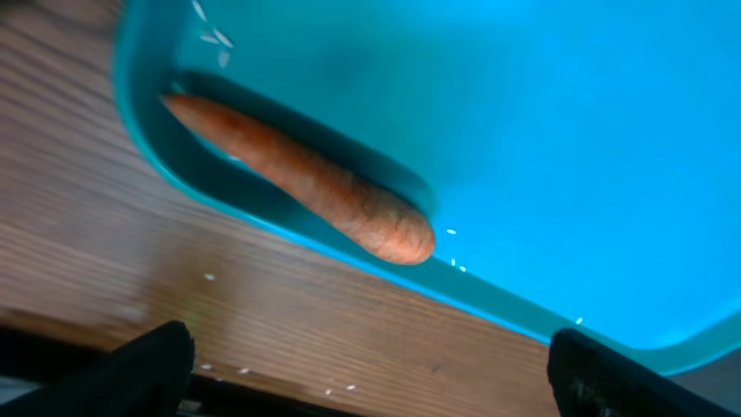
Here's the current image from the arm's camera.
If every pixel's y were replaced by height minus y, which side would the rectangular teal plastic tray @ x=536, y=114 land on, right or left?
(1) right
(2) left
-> 1
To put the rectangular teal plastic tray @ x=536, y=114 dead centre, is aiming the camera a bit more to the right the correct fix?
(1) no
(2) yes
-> 2
